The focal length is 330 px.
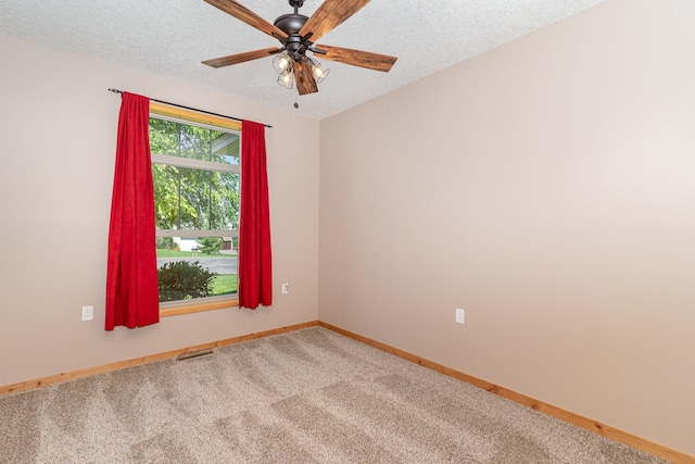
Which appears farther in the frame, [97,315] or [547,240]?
[97,315]

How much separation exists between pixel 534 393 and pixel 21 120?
4321 mm

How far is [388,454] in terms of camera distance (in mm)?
1837

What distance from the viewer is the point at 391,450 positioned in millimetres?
1875

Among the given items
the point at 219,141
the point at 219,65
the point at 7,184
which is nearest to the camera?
the point at 219,65

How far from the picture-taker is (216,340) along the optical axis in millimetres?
3539

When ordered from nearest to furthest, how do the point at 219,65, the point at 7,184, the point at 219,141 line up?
the point at 219,65 < the point at 7,184 < the point at 219,141

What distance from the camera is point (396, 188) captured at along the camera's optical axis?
338cm

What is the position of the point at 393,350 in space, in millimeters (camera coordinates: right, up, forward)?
(465, -1194, 3363)

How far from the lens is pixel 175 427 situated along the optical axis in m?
2.08

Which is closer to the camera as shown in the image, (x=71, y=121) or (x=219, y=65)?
(x=219, y=65)

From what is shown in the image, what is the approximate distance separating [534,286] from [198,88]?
3529 millimetres

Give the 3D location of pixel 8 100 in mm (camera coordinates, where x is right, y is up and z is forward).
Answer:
(-2542, 984, 2498)

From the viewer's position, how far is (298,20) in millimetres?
1779

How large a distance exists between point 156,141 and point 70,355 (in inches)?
78.7

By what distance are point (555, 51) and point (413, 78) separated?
1.19m

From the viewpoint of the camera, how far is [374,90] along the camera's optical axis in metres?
3.40

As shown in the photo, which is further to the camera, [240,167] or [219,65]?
[240,167]

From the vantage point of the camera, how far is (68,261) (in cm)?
274

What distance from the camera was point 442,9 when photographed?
2.12 metres

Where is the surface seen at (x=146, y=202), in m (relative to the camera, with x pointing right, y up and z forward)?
(-1.80, 0.26, 2.98)

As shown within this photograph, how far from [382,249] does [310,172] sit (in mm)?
1486

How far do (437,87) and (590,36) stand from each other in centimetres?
115
